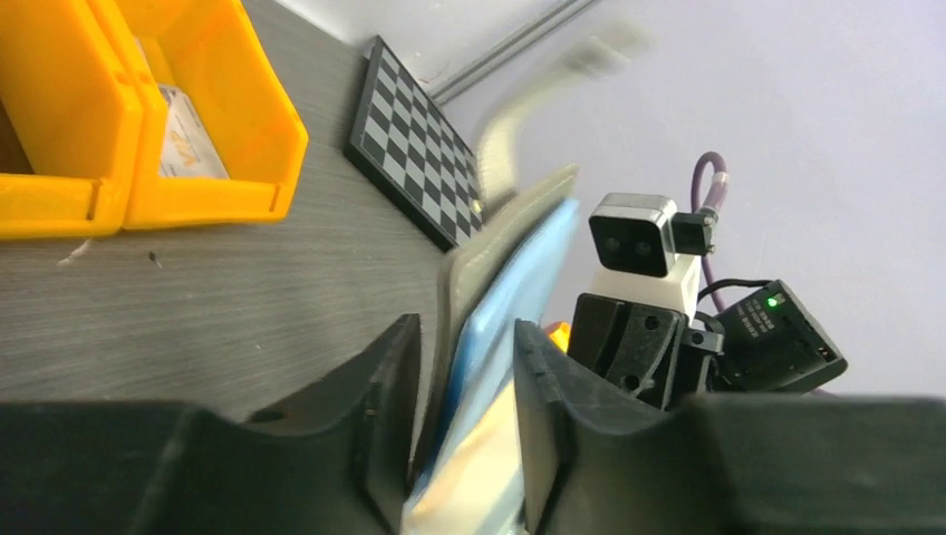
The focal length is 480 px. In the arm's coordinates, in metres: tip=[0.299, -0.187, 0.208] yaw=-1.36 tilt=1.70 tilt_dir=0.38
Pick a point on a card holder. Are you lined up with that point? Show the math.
Card holder: pixel (491, 262)
Going straight down, the gripper lands at: (462, 327)
Error right in the image ≈ -0.019 m, after correcting for the viewing angle (in raw pixels, the point is right of the landing spot)
Error up in the image ≈ -0.005 m, after correcting for the viewing angle (in raw pixels, the point is above the landing spot)
Image right, in the arm's axes = (cos(yaw), sin(yaw)) = (cos(-1.36), sin(-1.36)) = (0.209, -0.978)
Image up, in the arm's axes = (-sin(yaw), cos(yaw)) = (0.978, 0.209)
Move = error right · image right + error up · image up = -0.019 · (0.209, -0.978) + (-0.005) · (0.978, 0.209) = (-0.009, 0.018) m
New position = tip + move = (0.299, -0.187) + (-0.009, 0.018) = (0.290, -0.169) m
Length of the move = √((-0.009)² + 0.018²) = 0.02012 m
Lined up (within 0.02 m)? 0.02012 ≥ 0.02, so no
